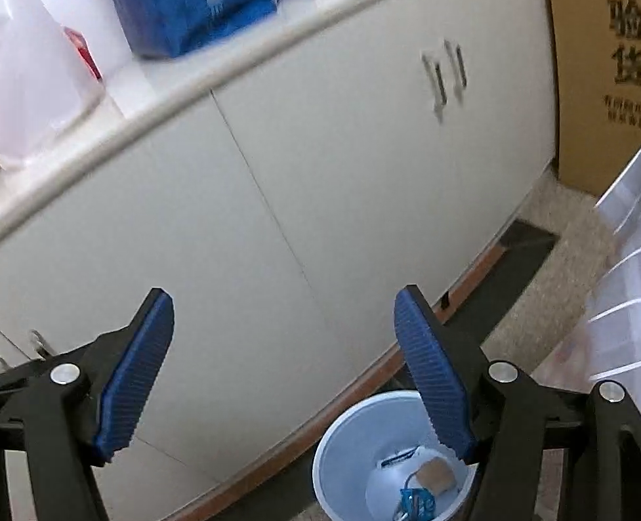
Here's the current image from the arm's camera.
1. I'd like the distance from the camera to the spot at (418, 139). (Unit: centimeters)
65.1 centimetres.
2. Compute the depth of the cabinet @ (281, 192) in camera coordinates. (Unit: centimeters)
52.9 centimetres.
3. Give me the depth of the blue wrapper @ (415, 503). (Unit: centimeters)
67.9 centimetres.
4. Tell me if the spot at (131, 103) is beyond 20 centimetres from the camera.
Yes.
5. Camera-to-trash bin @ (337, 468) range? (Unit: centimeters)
63.9 centimetres.
